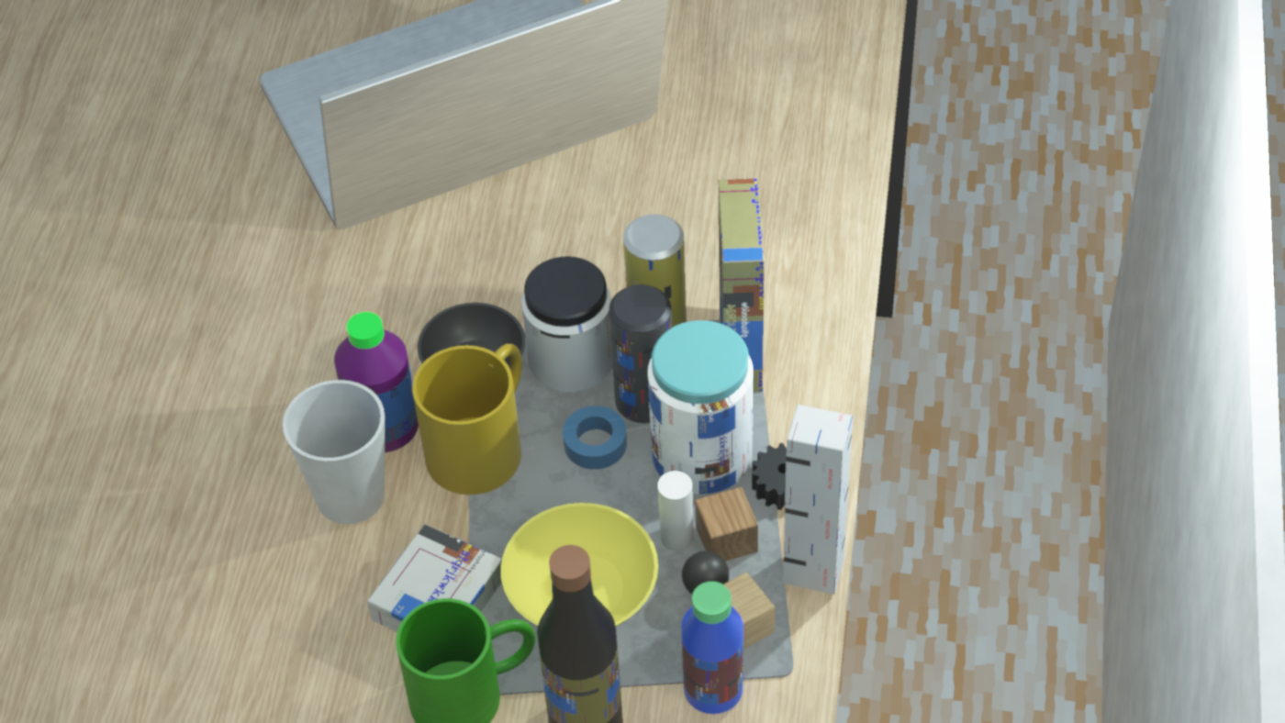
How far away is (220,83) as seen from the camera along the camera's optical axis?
2.341m

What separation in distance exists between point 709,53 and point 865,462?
79.1 cm

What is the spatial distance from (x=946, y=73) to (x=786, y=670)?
169.0 cm

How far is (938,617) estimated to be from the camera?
9.238 ft

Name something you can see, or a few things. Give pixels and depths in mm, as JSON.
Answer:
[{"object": "bottle", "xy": [380, 373], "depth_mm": 1966}]

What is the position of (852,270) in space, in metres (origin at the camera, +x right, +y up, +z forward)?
(0.195, 0.085, 2.158)

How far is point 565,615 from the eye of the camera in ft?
5.623

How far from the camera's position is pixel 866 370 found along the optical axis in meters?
2.083

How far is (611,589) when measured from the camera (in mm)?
1937

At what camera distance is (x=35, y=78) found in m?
2.355

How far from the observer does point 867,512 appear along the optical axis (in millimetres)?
2916

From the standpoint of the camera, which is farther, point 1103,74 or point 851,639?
point 1103,74

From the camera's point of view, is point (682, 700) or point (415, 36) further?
point (415, 36)

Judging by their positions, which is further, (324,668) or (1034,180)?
(1034,180)

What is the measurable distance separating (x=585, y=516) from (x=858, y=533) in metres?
0.996

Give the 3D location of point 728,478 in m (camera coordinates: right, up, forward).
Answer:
(0.073, -0.100, 1.985)

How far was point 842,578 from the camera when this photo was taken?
1944 millimetres

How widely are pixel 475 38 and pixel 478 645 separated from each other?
74.1 centimetres
